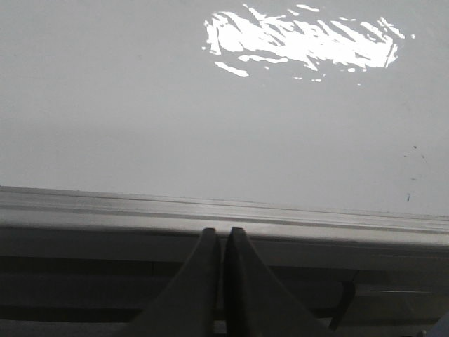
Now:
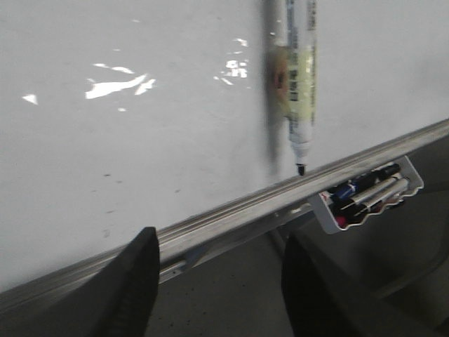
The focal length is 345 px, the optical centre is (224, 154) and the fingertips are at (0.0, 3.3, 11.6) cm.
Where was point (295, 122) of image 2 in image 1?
out of view
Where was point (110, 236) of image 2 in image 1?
[411, 201]
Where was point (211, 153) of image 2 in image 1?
out of view
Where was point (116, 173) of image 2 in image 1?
[422, 147]
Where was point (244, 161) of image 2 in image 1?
out of view
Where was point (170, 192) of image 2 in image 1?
out of view
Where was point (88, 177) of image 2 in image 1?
[402, 143]
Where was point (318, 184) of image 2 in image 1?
out of view
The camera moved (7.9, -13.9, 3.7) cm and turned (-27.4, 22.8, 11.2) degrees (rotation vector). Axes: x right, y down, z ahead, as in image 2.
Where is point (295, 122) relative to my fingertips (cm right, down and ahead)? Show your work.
Match in image 1: out of view, so can't triangulate
Depth by eye ~ 21.1 cm
Right of the camera = (x - centre x) * depth / focal length = (295 - 224) * 21.1 / 345 = 4.3 cm
Down from the camera = (y - centre y) * depth / focal length = (122 - 154) * 21.1 / 345 = -2.0 cm
Offset = (right, down, depth) - fingertips = (4.3, -2.0, 21.1) - (0.0, 3.3, 11.6) = (4.3, -5.3, 9.5) cm
Between the fingers? no
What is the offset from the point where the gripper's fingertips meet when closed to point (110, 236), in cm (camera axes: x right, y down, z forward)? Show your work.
Match in image 1: (411, 201)
Lens distortion: small
With the camera's turn undone = (411, 201) rotated by (27.4, -22.8, -11.2) degrees = (253, 11)
Parallax in y = 11 - 236 = -225 px
Pixels from centre = 11 - 154 = -143 px
Depth = (focal length * move down - pixels from centre * move ahead) / parallax = (345 * (-13.9) - (-143) * 3.7) / (-225) = (-4795.5 - (-529.1)) / (-225) = -4266.4 / (-225) = 19.0 cm
Right of the camera = (x - centre x) * depth / focal length = (110 - 224) * 19.0 / 345 = -6.3 cm
Down from the camera = (y - centre y) * depth / focal length = (236 - 154) * 19.0 / 345 = 4.5 cm
Offset = (right, down, depth) - fingertips = (-6.3, 4.5, 19.0) - (0.0, 3.3, 11.6) = (-6.3, 1.2, 7.4) cm
Between the fingers? no
